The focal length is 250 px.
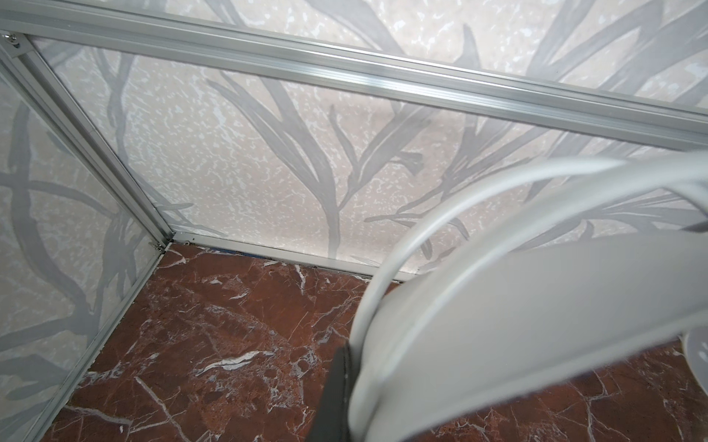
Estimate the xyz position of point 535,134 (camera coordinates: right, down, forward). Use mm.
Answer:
(229, -100, 311)

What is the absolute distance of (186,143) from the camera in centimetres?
39.1

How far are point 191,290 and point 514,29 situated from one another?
0.61 m

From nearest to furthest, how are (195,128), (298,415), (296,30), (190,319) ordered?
1. (296,30)
2. (195,128)
3. (298,415)
4. (190,319)

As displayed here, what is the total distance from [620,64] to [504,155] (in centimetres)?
12.5

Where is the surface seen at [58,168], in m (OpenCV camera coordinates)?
(-0.443, -0.073, 0.372)

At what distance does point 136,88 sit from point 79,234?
0.27 meters

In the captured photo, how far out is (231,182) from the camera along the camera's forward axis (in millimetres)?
443

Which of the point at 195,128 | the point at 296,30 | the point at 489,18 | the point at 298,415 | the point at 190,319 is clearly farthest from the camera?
the point at 190,319

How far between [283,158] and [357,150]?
0.12 meters

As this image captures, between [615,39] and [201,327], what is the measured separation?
66.2cm

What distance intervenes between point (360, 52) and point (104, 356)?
58.3 centimetres

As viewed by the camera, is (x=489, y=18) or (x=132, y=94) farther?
(x=132, y=94)

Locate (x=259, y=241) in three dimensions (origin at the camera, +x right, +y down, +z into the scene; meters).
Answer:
(-0.215, 0.047, 0.573)

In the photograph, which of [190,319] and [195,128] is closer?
[195,128]

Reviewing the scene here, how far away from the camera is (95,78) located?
0.33 metres

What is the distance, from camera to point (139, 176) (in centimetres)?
45.9

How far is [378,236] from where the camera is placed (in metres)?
0.50

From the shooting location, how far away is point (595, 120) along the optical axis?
0.25 m

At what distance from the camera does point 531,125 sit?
0.30 m

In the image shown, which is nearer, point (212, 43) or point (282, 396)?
point (212, 43)

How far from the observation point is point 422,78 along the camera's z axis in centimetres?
25.4

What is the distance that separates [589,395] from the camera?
0.45m
